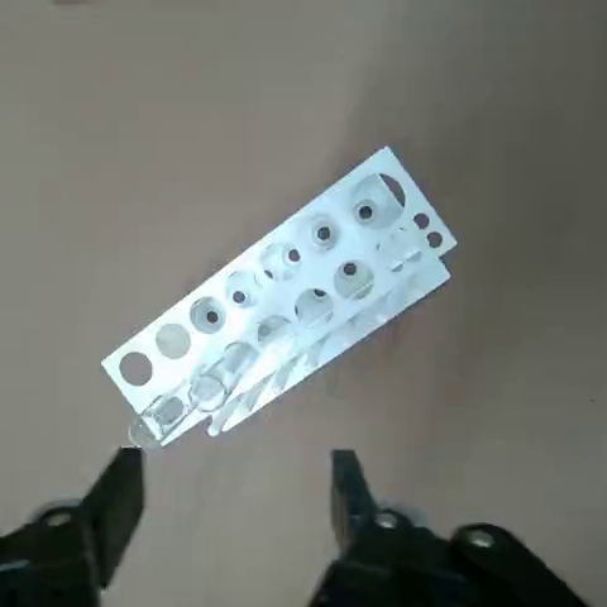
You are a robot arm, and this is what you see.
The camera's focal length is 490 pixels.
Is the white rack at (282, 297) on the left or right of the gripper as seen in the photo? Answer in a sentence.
In this image, the white rack at (282, 297) sits on the gripper's right.

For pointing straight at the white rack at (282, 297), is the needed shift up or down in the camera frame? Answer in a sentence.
To line up on the white rack at (282, 297), the camera view shows the gripper should go up.

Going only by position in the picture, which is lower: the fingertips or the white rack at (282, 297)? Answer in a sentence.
In the picture, the fingertips appear lower than the white rack at (282, 297).

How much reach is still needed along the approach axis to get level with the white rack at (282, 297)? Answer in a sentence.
Only counting the approach direction, the white rack at (282, 297) is forward of the fingertip plane by 0.145m.

